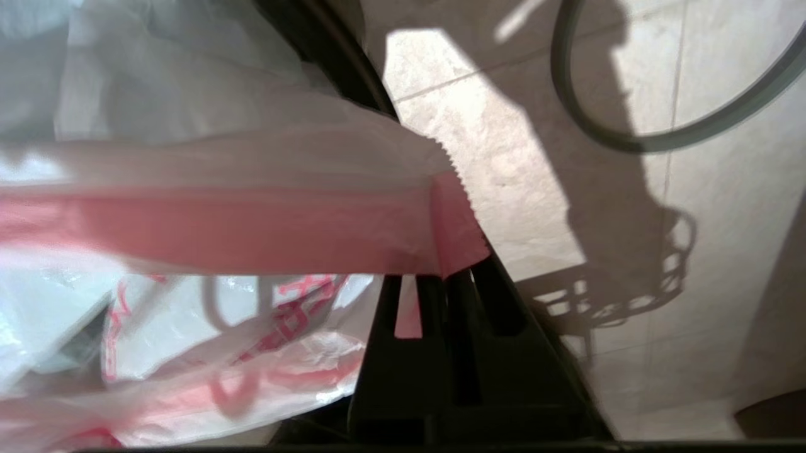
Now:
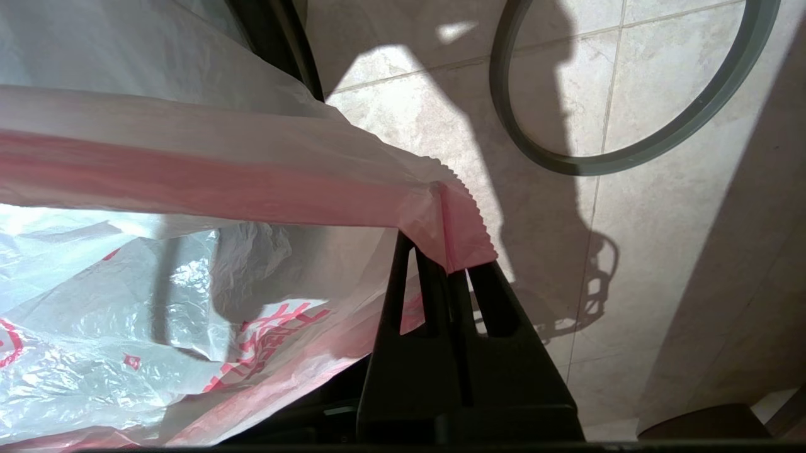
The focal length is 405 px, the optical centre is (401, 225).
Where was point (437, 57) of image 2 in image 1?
[498, 55]
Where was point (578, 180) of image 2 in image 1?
[645, 157]
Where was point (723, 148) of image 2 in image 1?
out of view
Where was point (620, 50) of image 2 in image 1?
[687, 23]
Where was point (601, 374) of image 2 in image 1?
[684, 352]
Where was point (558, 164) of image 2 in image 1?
[622, 144]
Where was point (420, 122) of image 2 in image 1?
[486, 117]
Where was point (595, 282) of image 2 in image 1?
[672, 258]
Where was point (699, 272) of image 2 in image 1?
[791, 242]
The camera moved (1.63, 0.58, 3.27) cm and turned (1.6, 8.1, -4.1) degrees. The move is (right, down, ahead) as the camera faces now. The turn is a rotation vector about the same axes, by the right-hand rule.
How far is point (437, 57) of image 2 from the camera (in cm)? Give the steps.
Match in image 1: (498, 55)
Lens distortion: small
Without the rotation = (498, 55) rotated by (-1.6, -8.1, 4.1) degrees = (449, 77)
Shift in y = 77 - 57 = 20 px
Pixels from centre = 77 - 225 = -148 px
Depth = (focal length * move down - pixels from centre * move ahead) / shift = (405 * 0.58 - (-148) * 3.27) / 20 = (234.9 - (-483.96)) / 20 = 718.86 / 20 = 35.9 cm
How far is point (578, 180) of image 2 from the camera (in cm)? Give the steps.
Match in image 1: (645, 157)
Lens distortion: small
Without the rotation = (645, 157) rotated by (-1.6, -8.1, 4.1) degrees = (575, 187)
Shift in y = 187 - 180 = 7 px, too small to triangulate
Estimated depth ~ 47.5 cm
